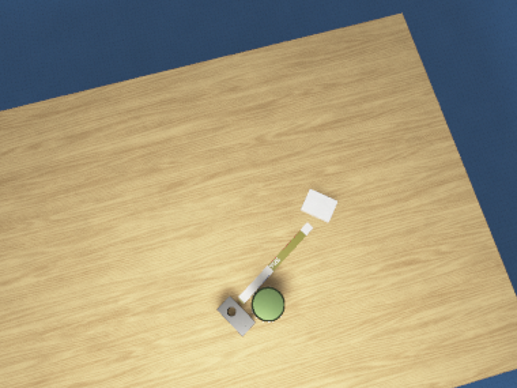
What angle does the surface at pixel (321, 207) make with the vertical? About 89°.
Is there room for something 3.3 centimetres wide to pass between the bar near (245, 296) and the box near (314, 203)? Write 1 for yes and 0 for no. 0
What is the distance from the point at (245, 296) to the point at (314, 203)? About 25.3 centimetres.
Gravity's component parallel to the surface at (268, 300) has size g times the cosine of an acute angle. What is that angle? About 90°.
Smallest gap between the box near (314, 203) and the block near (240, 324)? About 24.4 centimetres.
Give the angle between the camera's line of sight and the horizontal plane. About 77°.
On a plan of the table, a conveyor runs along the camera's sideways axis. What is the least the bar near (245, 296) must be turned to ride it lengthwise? About 47°.
